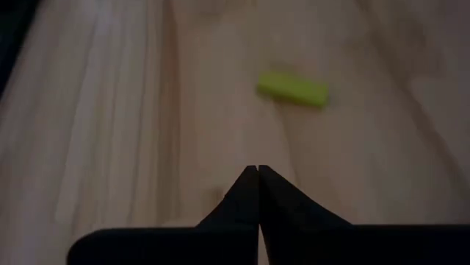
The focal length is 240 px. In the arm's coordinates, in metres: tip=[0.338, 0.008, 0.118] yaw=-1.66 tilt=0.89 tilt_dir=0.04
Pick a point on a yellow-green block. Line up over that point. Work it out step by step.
Yellow-green block: pixel (288, 87)
Where the gripper would land: (270, 223)
Gap right in the image ≈ 0.030 m
Gap up in the image ≈ 0.134 m
Image right, in the arm's axes = (cos(yaw), sin(yaw)) = (cos(-1.66), sin(-1.66)) = (-0.089, -0.996)
Image up, in the arm's axes = (-sin(yaw), cos(yaw)) = (0.996, -0.089)
Move = gap right * image right + gap up * image up = 0.030 * (-0.089, -0.996) + 0.134 * (0.996, -0.089) = (0.131, -0.042) m
Target = tip + move = (0.338, 0.008) + (0.131, -0.042) = (0.469, -0.034) m
Distance to move = sqrt(0.131^2 + (-0.042)^2) = 0.138 m
Lined up before moving (within 0.02 m)? 0.138 >= 0.02, so no
